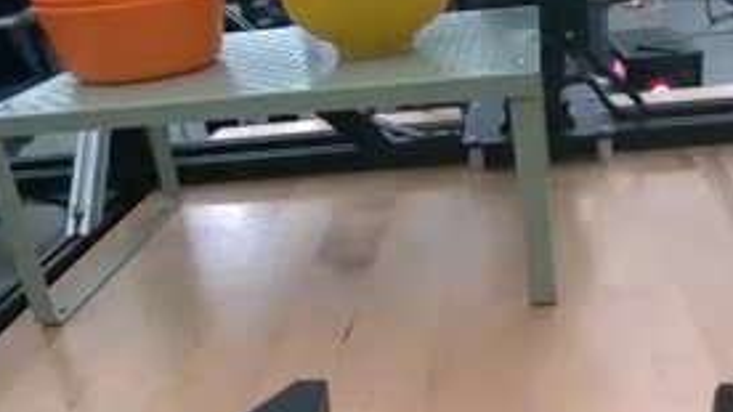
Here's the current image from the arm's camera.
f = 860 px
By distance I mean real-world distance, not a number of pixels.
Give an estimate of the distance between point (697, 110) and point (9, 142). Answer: 613 millimetres
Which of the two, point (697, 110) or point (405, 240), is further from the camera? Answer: Point (697, 110)
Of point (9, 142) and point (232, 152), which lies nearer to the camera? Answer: Point (9, 142)
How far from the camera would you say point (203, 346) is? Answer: 554 millimetres
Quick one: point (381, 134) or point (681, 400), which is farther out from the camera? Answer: Point (381, 134)
